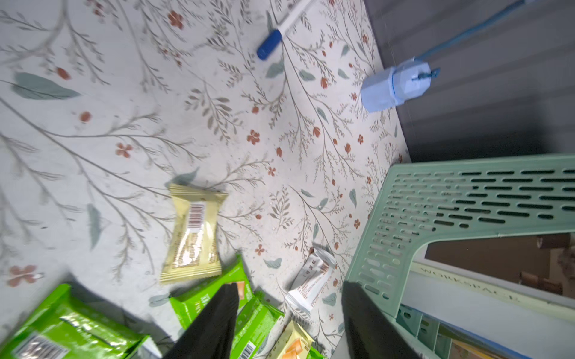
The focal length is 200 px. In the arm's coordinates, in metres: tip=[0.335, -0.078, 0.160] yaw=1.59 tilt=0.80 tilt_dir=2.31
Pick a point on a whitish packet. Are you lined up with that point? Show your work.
Whitish packet: pixel (314, 274)
Where the gripper would land if it went straight down: (208, 238)
Error right in the image: about 0.141 m
Error up in the image: about -0.068 m
Image right, in the arm's axes = (cos(yaw), sin(yaw)) = (cos(1.59), sin(1.59)) = (-0.019, 1.000)
Image up, in the arm's axes = (-sin(yaw), cos(yaw)) = (-1.000, -0.019)
Move = error right * image right + error up * image up = 0.141 * (-0.019, 1.000) + (-0.068) * (-1.000, -0.019) = (0.065, 0.142) m
Goal = tip + move = (0.335, -0.078) + (0.065, 0.142) = (0.400, 0.064) m
Distance to move = sqrt(0.065^2 + 0.142^2) = 0.156 m
Lined up (within 0.02 m)? 0.156 >= 0.02, so no
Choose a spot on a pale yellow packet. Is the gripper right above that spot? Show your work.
Pale yellow packet: pixel (292, 345)
Where the gripper would land if it went straight down: (208, 238)
Error right in the image: about 0.105 m
Error up in the image: about -0.145 m
Image right, in the arm's axes = (cos(yaw), sin(yaw)) = (cos(1.59), sin(1.59)) = (-0.019, 1.000)
Image up, in the arm's axes = (-sin(yaw), cos(yaw)) = (-1.000, -0.019)
Move = error right * image right + error up * image up = 0.105 * (-0.019, 1.000) + (-0.145) * (-1.000, -0.019) = (0.143, 0.108) m
Goal = tip + move = (0.335, -0.078) + (0.143, 0.108) = (0.478, 0.030) m
Distance to move = sqrt(0.143^2 + 0.108^2) = 0.179 m
Lined up (within 0.02 m)? 0.179 >= 0.02, so no
